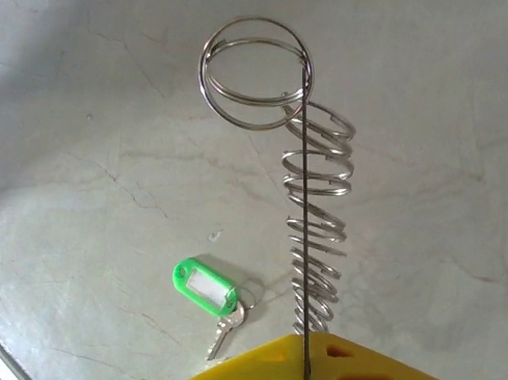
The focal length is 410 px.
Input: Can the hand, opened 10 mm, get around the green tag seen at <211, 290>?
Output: No.
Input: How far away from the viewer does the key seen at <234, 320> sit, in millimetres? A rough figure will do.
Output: 249
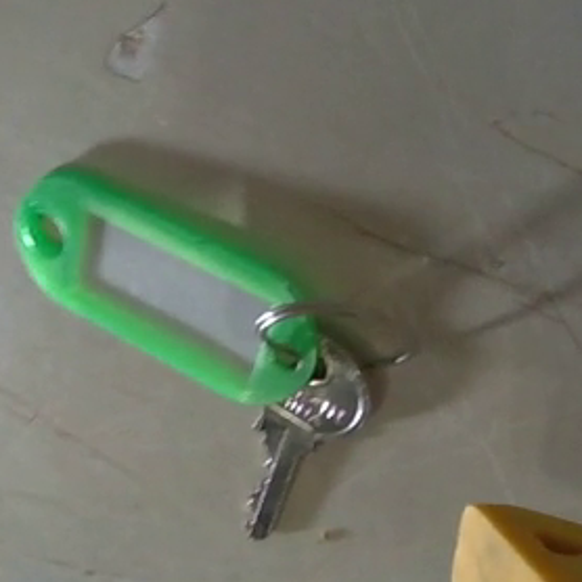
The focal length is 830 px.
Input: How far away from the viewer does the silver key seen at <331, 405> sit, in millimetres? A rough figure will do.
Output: 110
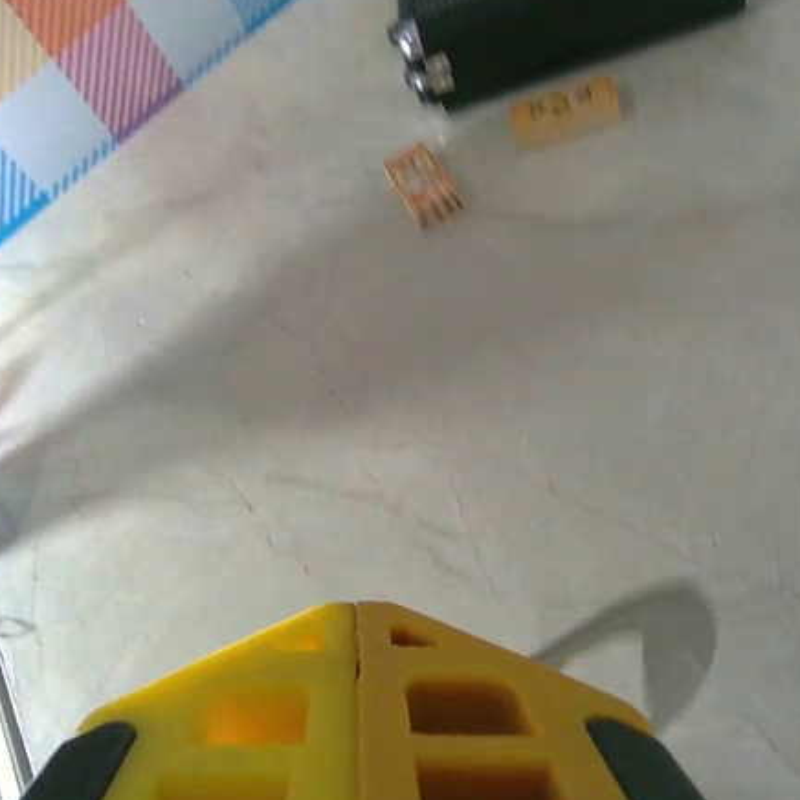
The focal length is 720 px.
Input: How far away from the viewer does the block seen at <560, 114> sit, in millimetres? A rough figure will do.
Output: 414
